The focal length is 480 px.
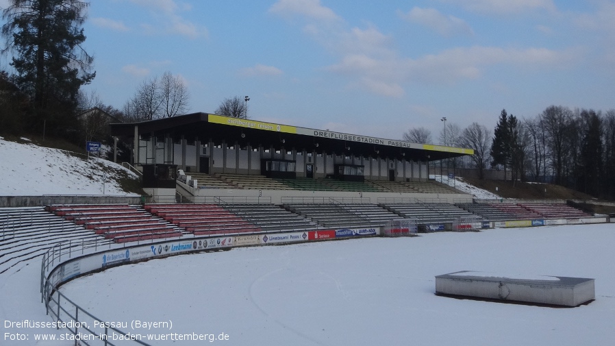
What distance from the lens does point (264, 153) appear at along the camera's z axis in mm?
51344

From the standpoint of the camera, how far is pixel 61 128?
140ft

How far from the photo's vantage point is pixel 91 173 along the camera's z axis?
36.1 meters

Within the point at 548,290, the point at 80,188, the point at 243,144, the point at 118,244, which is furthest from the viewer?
the point at 243,144

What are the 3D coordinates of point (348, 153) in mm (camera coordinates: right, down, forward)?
(5141, -2464, 59125)

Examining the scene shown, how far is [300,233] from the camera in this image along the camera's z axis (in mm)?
35688

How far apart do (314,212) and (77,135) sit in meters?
23.6

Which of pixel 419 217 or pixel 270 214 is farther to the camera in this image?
pixel 419 217

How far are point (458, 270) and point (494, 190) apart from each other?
2468 inches

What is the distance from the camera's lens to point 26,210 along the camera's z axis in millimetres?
25219

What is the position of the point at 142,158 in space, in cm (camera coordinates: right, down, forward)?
(-1469, -128, 4231)

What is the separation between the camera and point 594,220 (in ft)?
215

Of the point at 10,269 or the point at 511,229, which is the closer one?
the point at 10,269

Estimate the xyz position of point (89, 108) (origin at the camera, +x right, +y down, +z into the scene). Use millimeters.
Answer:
(-27836, -8215, 60812)

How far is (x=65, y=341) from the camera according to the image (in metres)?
8.90

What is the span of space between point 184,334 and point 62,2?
1637 inches

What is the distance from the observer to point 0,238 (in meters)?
20.4

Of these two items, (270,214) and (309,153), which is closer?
(270,214)

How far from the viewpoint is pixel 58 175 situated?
109 feet

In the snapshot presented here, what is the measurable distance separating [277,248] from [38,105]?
2562cm

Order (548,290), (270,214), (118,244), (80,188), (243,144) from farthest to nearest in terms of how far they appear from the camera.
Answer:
(243,144), (270,214), (80,188), (118,244), (548,290)

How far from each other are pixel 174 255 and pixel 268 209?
48.6ft

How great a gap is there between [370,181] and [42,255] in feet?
151
